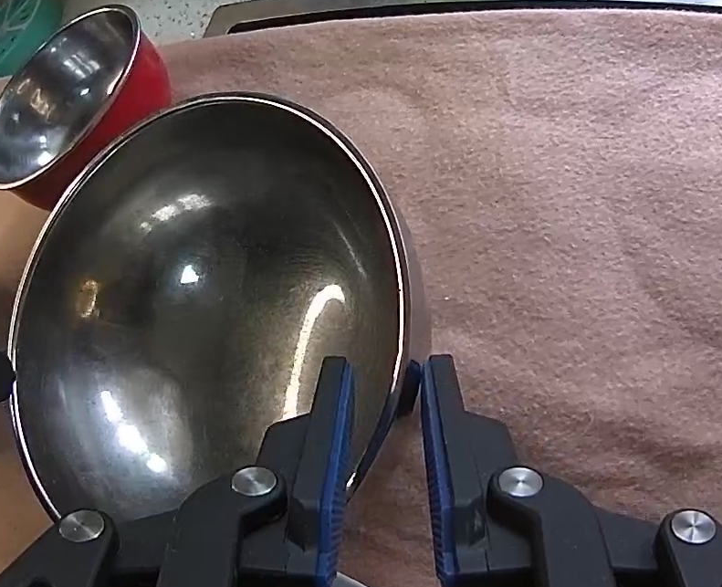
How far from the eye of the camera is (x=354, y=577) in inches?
7.12

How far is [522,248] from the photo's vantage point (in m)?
0.188

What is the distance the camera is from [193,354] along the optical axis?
182 millimetres

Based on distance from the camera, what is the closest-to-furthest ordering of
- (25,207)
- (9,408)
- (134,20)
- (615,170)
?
(9,408), (615,170), (134,20), (25,207)

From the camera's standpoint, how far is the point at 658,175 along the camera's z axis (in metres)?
0.179

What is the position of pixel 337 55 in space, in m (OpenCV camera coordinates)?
(-0.012, -0.110, 0.245)

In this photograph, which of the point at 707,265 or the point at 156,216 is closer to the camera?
the point at 707,265

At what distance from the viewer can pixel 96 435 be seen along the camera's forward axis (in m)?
0.173

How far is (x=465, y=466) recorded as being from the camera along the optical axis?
0.086 metres

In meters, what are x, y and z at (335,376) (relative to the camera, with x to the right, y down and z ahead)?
(-0.005, 0.017, 0.112)

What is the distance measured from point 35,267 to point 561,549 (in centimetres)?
18.6

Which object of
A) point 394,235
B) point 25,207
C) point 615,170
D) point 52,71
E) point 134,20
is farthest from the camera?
point 25,207

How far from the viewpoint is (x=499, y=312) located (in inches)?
7.30

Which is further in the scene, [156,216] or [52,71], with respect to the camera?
[52,71]

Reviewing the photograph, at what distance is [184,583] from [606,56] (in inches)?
8.91

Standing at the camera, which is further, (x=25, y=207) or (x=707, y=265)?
(x=25, y=207)

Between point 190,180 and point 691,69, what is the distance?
19.8 cm

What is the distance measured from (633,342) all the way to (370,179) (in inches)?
4.00

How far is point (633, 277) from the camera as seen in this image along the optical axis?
17.3 centimetres

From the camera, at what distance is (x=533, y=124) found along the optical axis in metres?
0.201

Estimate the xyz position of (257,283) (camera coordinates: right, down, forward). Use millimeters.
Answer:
(-32, -3, 176)

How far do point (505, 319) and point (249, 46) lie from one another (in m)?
0.191
